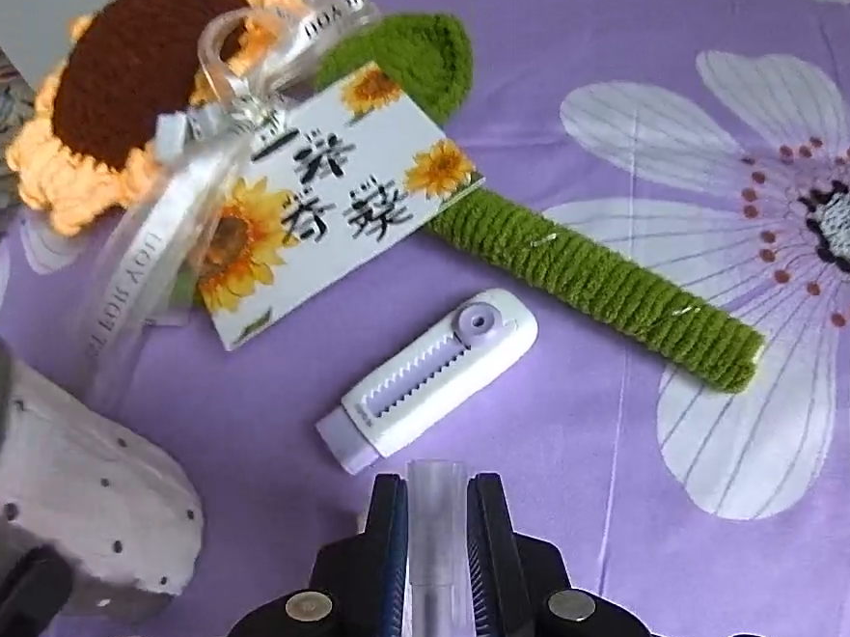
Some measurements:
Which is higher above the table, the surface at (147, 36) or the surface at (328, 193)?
the surface at (147, 36)
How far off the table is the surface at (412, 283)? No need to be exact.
around 0in
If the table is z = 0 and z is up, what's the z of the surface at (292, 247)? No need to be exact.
around 1in
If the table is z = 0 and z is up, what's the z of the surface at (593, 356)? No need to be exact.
around 0in
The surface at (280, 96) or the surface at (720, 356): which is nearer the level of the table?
the surface at (720, 356)
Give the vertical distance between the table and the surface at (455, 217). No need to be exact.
around 1in
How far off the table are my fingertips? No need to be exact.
around 2in
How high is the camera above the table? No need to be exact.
around 7in
